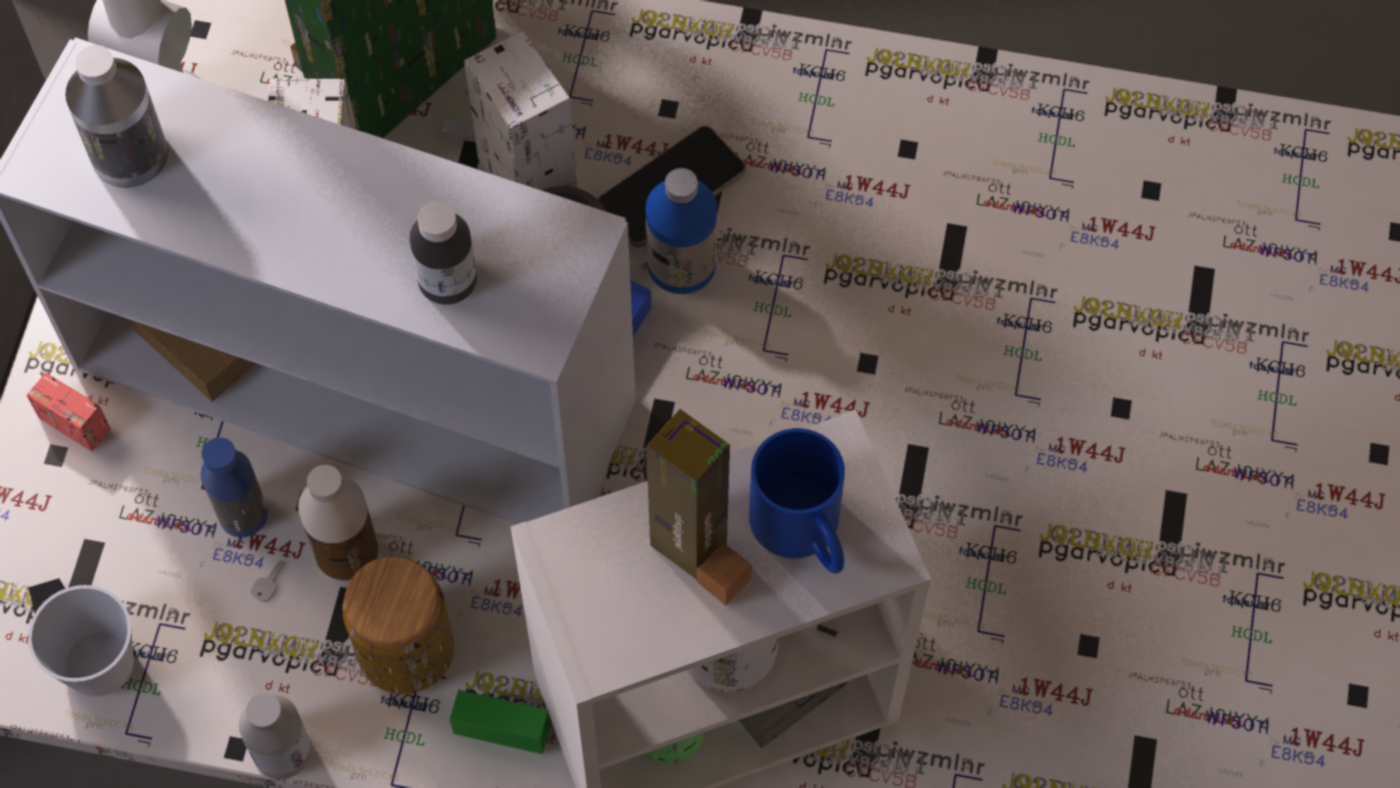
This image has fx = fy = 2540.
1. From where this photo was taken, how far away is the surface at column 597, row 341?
Somewhere near 2.17 metres.
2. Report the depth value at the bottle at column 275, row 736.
Close to 2.19 metres.
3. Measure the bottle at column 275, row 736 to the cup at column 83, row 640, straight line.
I get 0.25 metres.
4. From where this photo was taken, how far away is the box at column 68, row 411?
2.37 metres, roughly.
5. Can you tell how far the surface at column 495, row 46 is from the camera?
Somewhere near 2.40 metres.
